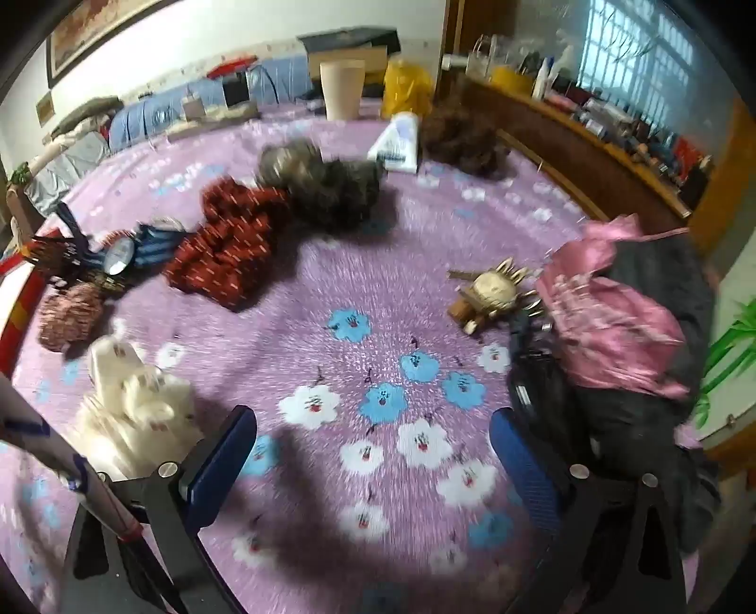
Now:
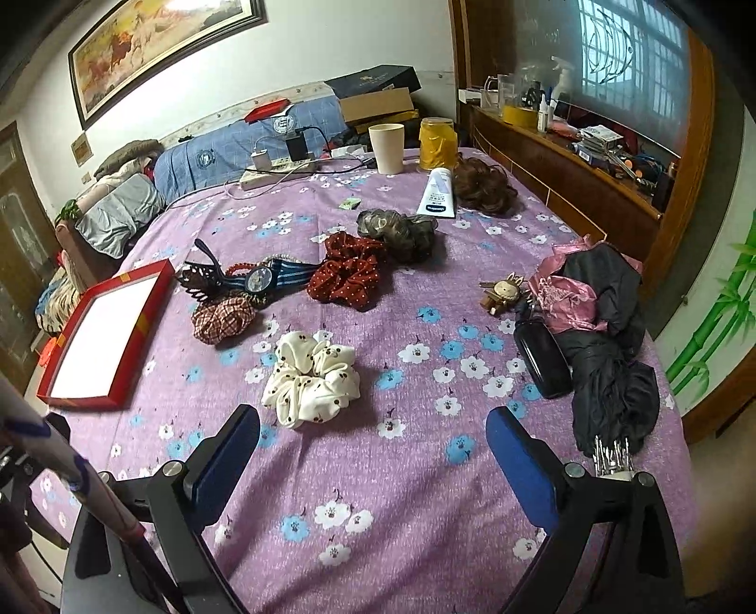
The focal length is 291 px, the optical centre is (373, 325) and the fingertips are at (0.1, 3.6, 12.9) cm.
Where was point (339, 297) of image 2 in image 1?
[197, 286]
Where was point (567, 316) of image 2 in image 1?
[614, 361]
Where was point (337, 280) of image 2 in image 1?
[205, 257]
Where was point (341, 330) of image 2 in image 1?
[198, 346]
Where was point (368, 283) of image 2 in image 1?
[246, 262]
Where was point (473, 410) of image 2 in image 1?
[412, 532]
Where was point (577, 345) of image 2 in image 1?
[620, 418]
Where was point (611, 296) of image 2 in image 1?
[687, 334]
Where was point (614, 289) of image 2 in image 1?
[698, 323]
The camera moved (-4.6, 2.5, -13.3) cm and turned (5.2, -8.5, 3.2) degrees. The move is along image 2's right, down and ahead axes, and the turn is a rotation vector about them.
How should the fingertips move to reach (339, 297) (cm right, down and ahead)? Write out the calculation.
Match in image 1: (197, 286)
Lens distortion: too large to triangulate
Estimated depth ≈ 29.4 cm
Right of the camera = (x − centre x) × depth / focal length = (339 − 373) × 29.4 / 291 = -3.4 cm
Down from the camera = (y − centre y) × depth / focal length = (297 − 325) × 29.4 / 291 = -2.8 cm
From the fingertips = (right, down, depth) − fingertips = (-3.4, -2.8, 29.4) − (0.1, 3.6, 12.9) = (-3.5, -6.4, 16.5) cm
Would the fingertips close on that exact spot? no
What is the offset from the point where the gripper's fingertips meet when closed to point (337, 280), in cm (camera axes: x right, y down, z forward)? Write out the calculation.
Match in image 1: (205, 257)
Lens distortion: too large to triangulate
Estimated depth ≈ 31.1 cm
Right of the camera = (x − centre x) × depth / focal length = (337 − 373) × 31.1 / 291 = -3.8 cm
Down from the camera = (y − centre y) × depth / focal length = (280 − 325) × 31.1 / 291 = -4.8 cm
From the fingertips = (right, down, depth) − fingertips = (-3.8, -4.8, 31.1) − (0.1, 3.6, 12.9) = (-3.9, -8.4, 18.2) cm
Would the fingertips close on that exact spot? no
